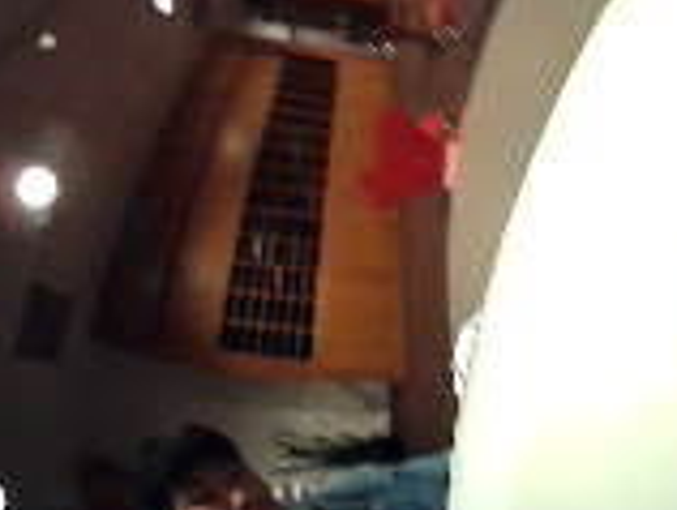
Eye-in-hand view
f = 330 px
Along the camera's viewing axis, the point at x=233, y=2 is 4.13 m out.
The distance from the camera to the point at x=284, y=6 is 4.45 m.
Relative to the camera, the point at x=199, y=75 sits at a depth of 4.01 m.
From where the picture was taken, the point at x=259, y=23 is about 4.72 m away.
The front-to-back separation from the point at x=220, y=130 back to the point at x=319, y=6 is 0.58 m.
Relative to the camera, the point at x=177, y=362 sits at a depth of 3.16 m.
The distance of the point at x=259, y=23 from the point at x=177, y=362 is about 5.16 m.
